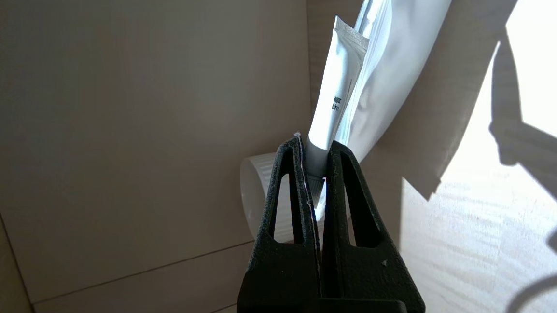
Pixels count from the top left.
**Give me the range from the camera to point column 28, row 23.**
About 27.8 cm.

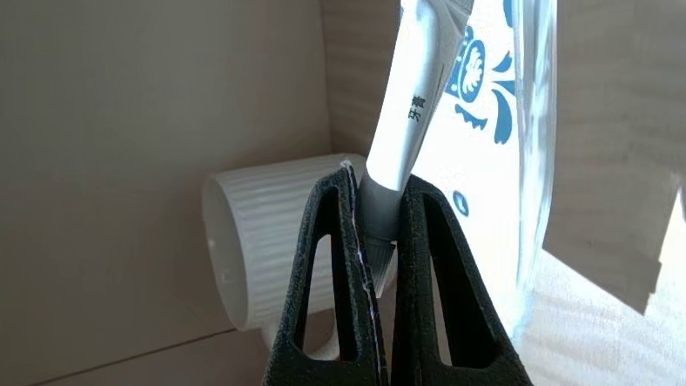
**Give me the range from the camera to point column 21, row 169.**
About 33.4 cm.

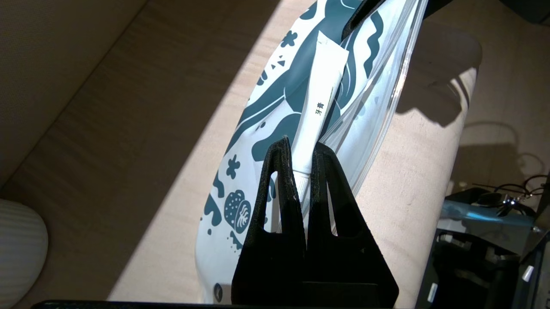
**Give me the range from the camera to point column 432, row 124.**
About 24.2 cm.

